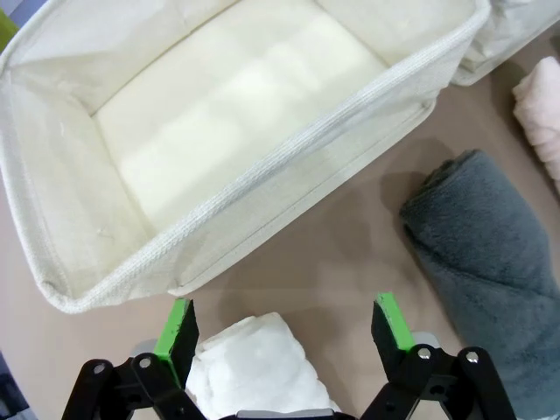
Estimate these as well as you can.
What's the additional depth of the point at (318, 277) compared with the white towel @ (254, 361)?
A) 0.120 m
B) 0.044 m
C) 0.073 m
D) 0.198 m
Answer:
C) 0.073 m
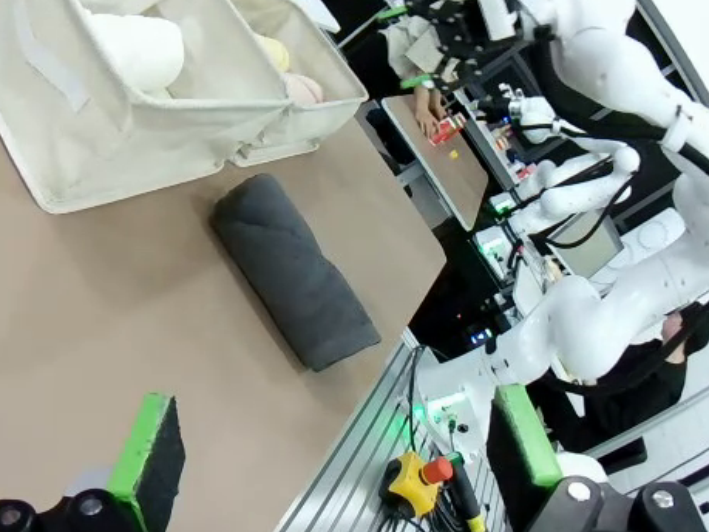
What's the additional depth of the dark grey towel @ (294, 268) compared with the point at (133, 90)?
A) 0.051 m
B) 0.201 m
C) 0.102 m
D) 0.400 m
Answer:
B) 0.201 m
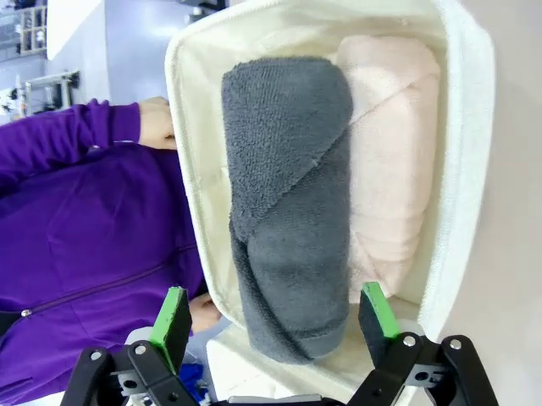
What's the additional depth of the point at (255, 46) compared with the point at (395, 61)?
A) 0.130 m
B) 0.088 m
C) 0.041 m
D) 0.060 m
Answer:
D) 0.060 m
